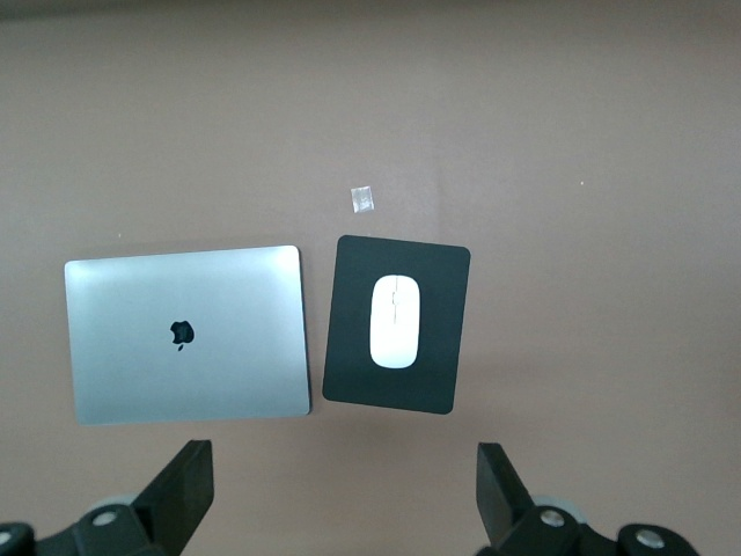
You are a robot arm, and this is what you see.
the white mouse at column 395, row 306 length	4.4 inches.
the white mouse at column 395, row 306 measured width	2.2 inches.
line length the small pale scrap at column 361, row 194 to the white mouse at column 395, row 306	5.7 inches.
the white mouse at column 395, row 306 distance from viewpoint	21.2 inches.
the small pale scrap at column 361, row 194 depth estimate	21.7 inches.
